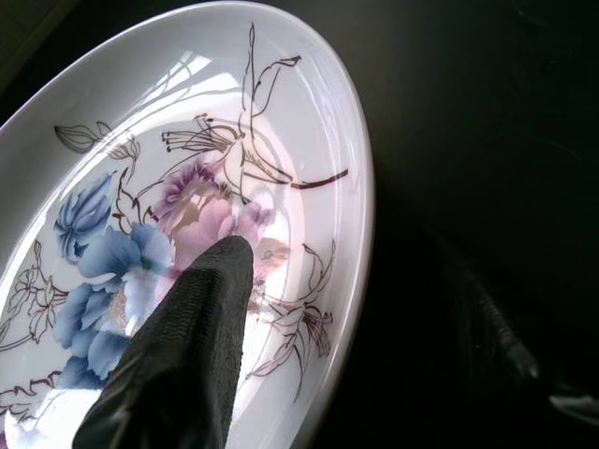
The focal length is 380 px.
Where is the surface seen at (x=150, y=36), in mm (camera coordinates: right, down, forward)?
(-60, -73, 151)

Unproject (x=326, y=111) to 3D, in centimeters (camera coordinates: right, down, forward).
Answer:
(0.8, -3.1, 11.1)

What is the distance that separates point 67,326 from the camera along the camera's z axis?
0.486 feet

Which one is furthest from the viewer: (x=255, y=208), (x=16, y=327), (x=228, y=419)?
(x=16, y=327)

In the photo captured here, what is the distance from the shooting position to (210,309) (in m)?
0.069

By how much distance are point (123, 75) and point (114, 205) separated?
58 millimetres

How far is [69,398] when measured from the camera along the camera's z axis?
0.443 feet

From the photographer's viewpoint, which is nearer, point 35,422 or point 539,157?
point 539,157

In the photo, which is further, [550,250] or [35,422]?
[35,422]

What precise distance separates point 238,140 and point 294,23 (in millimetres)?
48

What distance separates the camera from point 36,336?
0.155 m

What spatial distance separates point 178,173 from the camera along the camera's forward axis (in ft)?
0.511

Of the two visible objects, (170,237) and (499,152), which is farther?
(170,237)

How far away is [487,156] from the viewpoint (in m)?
0.108

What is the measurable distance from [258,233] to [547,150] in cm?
8.7

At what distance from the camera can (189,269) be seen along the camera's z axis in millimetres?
83

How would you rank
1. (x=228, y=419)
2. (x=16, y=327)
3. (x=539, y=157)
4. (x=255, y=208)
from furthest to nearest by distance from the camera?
(x=16, y=327) > (x=255, y=208) > (x=539, y=157) > (x=228, y=419)

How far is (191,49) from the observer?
0.148 meters

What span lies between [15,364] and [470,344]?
0.172 metres

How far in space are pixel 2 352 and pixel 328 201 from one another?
153mm

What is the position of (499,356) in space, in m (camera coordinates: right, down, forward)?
(0.035, 0.024, 0.065)

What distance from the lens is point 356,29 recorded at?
0.156 m

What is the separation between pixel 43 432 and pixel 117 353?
38 millimetres
